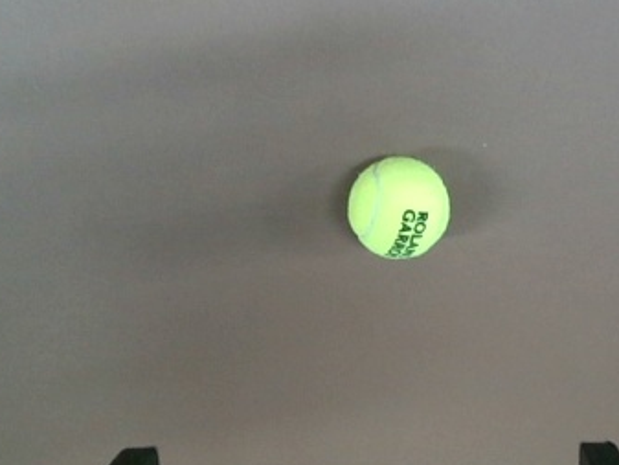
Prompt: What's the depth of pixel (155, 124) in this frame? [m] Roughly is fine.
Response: 0.51 m

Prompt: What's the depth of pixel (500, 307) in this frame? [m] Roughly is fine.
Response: 0.53 m

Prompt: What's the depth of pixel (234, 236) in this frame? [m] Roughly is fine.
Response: 0.54 m

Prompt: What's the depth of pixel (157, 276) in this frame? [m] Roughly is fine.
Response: 0.56 m

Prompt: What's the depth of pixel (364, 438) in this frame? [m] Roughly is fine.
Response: 0.59 m

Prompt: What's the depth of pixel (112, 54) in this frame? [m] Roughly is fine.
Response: 0.49 m

